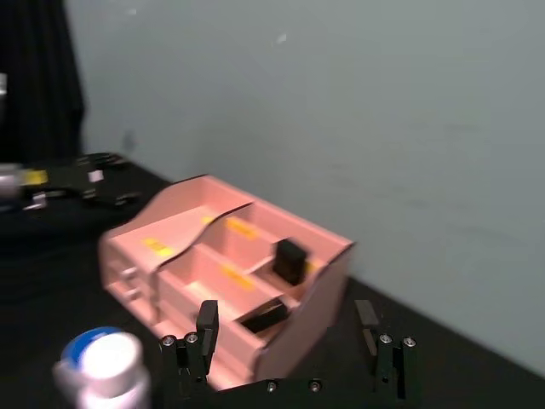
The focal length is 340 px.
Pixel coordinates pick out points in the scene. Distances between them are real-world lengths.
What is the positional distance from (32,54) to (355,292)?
3.371ft

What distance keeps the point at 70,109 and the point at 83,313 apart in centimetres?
79.4

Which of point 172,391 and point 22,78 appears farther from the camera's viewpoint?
point 22,78

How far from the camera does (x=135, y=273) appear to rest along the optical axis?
0.436 metres

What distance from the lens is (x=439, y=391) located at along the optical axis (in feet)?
1.329

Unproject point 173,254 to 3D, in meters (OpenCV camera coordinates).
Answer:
(-0.129, 0.066, 0.445)

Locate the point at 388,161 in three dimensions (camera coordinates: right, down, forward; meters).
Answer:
(0.180, -0.066, 0.509)

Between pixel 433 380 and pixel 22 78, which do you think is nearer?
pixel 433 380

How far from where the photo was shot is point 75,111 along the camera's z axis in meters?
1.017

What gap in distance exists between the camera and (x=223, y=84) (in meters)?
0.670

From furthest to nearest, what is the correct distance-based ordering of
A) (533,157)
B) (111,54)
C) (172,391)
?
1. (111,54)
2. (533,157)
3. (172,391)

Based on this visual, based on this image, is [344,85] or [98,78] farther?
[98,78]

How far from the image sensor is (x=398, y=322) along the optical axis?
494 millimetres

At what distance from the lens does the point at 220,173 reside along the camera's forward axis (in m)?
0.742

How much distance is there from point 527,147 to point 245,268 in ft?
1.269

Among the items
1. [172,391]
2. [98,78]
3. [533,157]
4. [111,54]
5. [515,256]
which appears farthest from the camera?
[98,78]

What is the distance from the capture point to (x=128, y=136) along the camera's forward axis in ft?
3.059

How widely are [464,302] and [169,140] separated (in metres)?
0.701

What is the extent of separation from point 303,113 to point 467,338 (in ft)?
1.416

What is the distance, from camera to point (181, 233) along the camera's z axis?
1.624 ft

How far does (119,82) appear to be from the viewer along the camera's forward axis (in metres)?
0.888

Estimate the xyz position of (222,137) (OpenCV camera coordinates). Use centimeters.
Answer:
(-10.0, -14.2, 70.9)

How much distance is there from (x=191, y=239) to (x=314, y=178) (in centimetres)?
24.4
